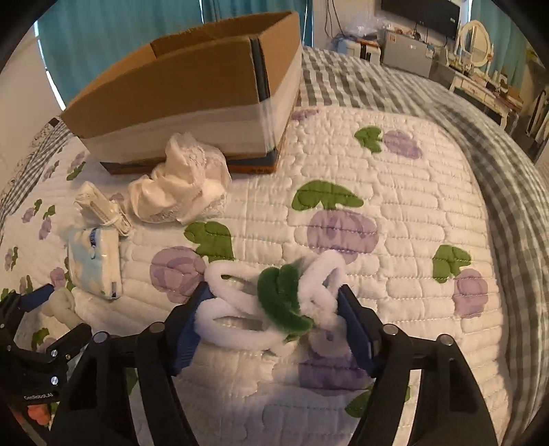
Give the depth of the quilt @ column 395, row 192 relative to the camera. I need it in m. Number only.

0.146

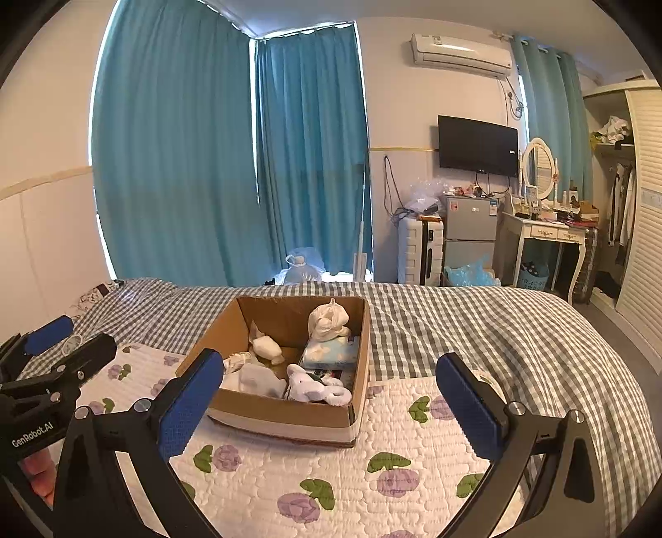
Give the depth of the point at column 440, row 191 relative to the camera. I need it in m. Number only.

1.639

